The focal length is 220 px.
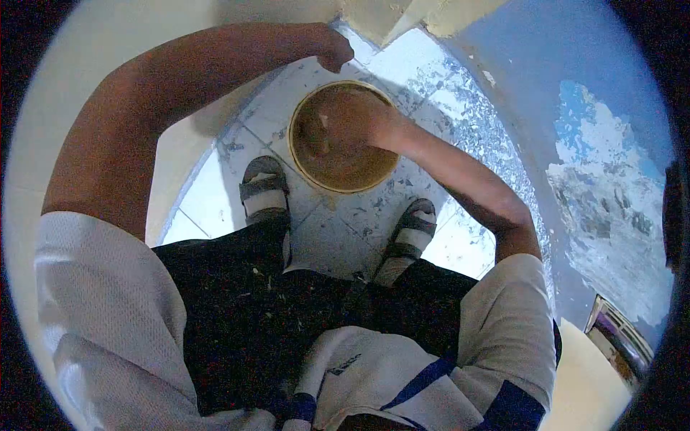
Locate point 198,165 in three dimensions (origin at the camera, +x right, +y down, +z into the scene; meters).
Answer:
(-0.371, -0.135, 0.472)

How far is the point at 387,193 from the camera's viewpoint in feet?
1.791

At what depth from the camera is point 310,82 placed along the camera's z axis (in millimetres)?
439

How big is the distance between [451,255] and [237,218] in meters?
0.633

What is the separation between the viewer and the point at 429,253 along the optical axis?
0.626 m

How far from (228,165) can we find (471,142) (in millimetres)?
646

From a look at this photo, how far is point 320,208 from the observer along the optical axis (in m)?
0.541

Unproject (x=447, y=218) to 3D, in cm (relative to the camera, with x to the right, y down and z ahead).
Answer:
(30.4, 0.4, 58.7)

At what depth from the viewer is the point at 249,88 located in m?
0.429

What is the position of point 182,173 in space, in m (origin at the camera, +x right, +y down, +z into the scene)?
(-0.431, -0.119, 0.471)

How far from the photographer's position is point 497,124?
1.657ft

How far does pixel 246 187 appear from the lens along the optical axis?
19.33 inches

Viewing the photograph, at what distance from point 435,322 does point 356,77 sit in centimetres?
59.3

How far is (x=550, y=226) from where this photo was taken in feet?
2.070

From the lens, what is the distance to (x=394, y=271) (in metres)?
0.515
